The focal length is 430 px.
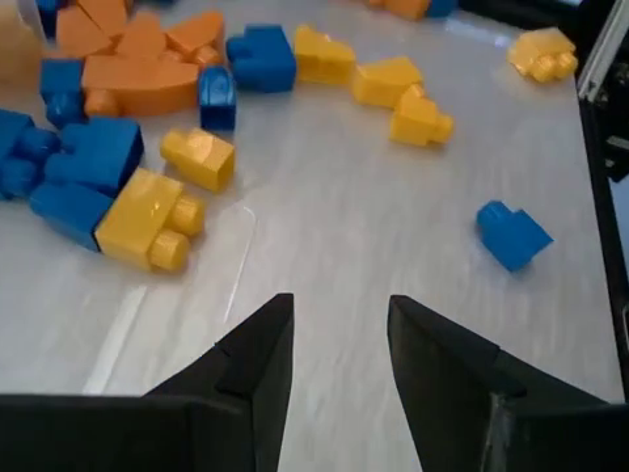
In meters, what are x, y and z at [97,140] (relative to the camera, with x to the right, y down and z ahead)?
(-0.166, -0.072, 0.314)

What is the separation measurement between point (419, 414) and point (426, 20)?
568mm

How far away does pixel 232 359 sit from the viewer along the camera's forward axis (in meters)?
0.069

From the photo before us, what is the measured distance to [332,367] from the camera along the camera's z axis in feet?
0.988

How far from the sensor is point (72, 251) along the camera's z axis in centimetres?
29.9

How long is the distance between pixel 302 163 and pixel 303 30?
15.2 cm

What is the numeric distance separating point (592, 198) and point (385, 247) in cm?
24.2

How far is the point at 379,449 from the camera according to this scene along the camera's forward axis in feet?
0.924

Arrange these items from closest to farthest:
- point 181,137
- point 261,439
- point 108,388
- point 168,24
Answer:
point 261,439 < point 108,388 < point 181,137 < point 168,24

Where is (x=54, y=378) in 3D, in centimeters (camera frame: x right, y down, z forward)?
(-16.5, 9.0, 25.7)

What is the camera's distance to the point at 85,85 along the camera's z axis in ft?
1.111

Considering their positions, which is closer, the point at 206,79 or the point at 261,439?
the point at 261,439

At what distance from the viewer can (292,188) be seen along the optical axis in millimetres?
371

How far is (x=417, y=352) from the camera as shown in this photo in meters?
0.082

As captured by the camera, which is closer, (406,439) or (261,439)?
(261,439)

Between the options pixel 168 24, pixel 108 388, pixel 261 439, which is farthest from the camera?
pixel 168 24

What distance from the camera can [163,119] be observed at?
0.377 meters

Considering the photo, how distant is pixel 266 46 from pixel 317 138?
10.2 cm

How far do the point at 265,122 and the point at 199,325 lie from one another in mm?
205

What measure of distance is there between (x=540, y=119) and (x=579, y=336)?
0.253 m

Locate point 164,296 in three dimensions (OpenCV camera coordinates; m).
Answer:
(-0.108, 0.044, 0.298)

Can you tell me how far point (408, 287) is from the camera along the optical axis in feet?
1.137

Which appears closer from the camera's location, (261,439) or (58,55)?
(261,439)
